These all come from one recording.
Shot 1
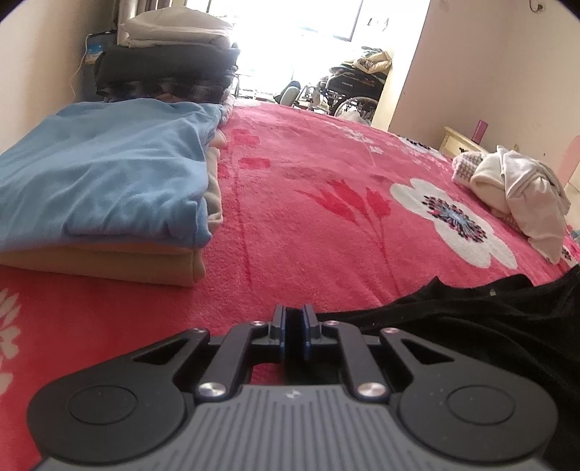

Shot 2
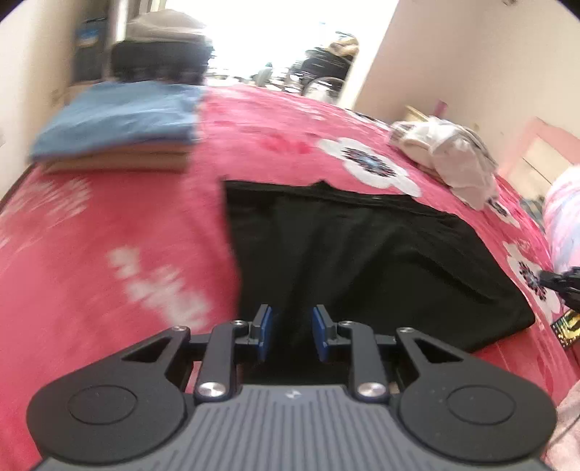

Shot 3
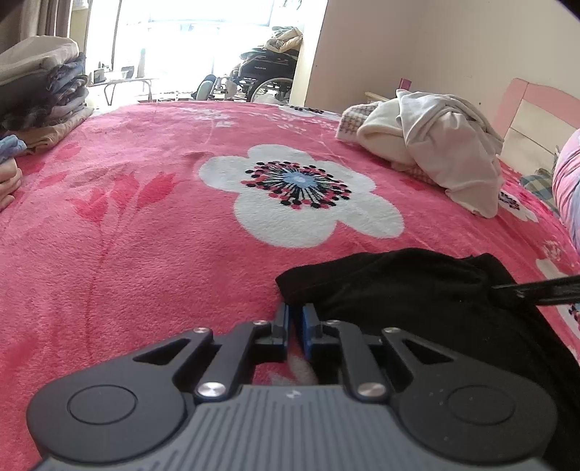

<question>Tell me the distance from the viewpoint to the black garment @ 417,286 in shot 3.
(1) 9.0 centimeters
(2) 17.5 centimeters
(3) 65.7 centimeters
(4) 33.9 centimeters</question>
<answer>(2)</answer>
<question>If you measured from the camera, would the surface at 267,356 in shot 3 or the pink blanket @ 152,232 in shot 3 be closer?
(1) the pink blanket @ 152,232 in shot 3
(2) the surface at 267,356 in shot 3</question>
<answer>(2)</answer>
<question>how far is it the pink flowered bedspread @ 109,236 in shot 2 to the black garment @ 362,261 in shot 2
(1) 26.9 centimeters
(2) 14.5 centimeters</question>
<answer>(1)</answer>
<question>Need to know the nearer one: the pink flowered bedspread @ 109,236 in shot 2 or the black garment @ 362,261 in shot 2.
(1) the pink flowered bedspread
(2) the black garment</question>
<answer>(1)</answer>
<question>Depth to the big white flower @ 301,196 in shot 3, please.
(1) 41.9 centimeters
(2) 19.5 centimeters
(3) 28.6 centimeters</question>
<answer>(3)</answer>
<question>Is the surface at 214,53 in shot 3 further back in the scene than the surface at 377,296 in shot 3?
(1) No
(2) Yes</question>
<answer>(2)</answer>
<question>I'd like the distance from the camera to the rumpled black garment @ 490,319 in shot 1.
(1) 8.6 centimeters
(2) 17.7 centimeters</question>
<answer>(2)</answer>
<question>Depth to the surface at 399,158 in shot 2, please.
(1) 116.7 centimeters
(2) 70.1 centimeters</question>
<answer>(2)</answer>
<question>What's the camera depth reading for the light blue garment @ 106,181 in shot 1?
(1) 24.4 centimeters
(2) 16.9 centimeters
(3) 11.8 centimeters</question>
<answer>(3)</answer>
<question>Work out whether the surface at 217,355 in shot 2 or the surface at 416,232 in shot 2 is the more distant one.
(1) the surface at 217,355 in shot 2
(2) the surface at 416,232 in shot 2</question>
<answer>(2)</answer>
